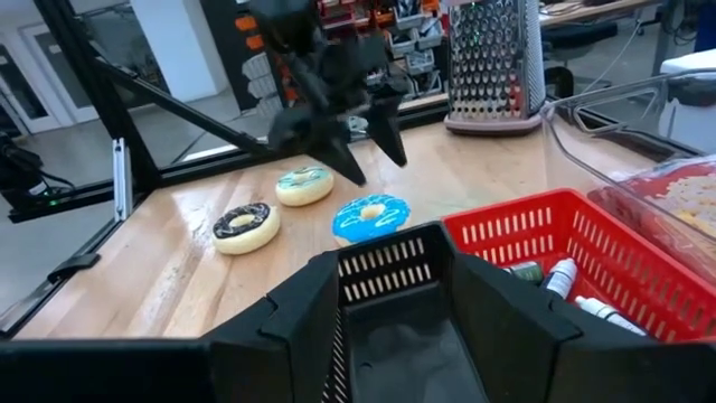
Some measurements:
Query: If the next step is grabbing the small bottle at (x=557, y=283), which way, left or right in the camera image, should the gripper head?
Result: Right.
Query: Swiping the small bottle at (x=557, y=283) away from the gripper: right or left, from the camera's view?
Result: Right.
